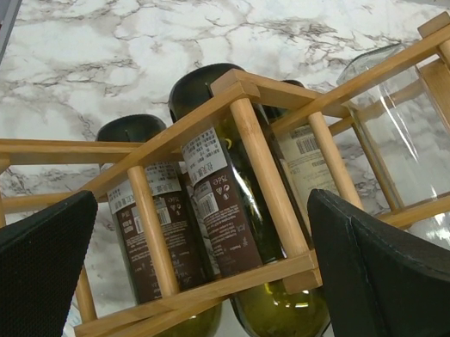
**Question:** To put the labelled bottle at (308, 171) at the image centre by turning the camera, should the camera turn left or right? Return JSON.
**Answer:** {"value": "right"}

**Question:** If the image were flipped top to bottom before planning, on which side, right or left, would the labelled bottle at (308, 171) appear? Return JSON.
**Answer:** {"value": "right"}

